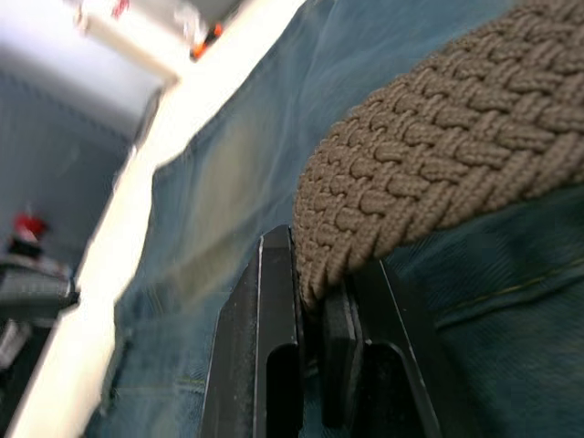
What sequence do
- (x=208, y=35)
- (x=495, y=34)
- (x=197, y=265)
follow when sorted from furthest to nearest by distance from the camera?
(x=208, y=35)
(x=197, y=265)
(x=495, y=34)

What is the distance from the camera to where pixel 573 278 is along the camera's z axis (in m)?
0.077

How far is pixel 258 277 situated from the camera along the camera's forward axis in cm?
6.7

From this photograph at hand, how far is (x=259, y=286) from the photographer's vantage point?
2.58 inches

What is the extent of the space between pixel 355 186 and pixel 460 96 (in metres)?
0.023

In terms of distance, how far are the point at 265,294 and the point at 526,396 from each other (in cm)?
5.6

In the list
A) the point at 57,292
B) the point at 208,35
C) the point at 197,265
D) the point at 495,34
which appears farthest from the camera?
the point at 208,35

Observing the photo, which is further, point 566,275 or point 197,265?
point 197,265

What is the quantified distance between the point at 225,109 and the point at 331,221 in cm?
34.5

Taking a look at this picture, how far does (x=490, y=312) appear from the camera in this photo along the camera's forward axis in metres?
0.085

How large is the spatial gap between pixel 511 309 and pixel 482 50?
0.059 metres

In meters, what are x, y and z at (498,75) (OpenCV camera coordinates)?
(0.034, -0.023, 0.058)

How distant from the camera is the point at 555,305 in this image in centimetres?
7.9

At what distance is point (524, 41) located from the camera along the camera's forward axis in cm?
5.9

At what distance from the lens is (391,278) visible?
0.068m

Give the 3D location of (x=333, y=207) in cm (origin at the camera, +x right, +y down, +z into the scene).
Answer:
(0.8, -0.1, 6.6)

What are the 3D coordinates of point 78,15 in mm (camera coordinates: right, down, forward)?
(-382, -358, 630)

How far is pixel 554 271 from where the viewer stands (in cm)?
8.0

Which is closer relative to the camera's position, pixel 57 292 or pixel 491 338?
pixel 491 338

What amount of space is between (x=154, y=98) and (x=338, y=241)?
908 mm

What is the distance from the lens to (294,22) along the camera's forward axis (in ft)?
1.066

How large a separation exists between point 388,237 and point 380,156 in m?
0.015
